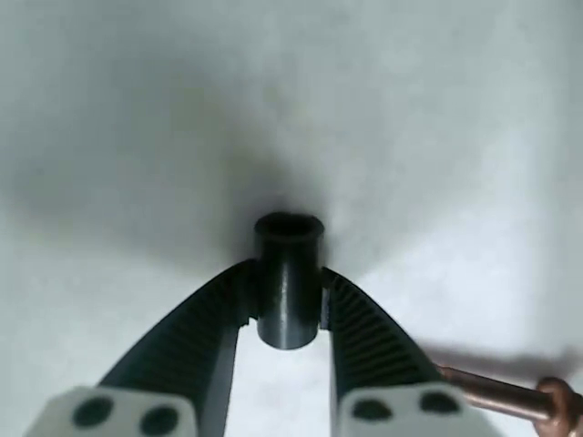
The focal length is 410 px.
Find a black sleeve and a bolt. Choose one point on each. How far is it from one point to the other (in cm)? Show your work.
Black sleeve: pixel (289, 274), depth ≈ 11.2 cm
Bolt: pixel (500, 392), depth ≈ 13.3 cm
Gap in the image plane ≈ 7.9 cm
Depth gap = 13.3 - 11.2 = 2.1 cm
Total distance = √(gap in the image plane² + depth gap²) = √(7.9² + 2.1²) = 8.2 cm
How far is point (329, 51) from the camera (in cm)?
10.3
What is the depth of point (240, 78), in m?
0.106
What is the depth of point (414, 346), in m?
0.094
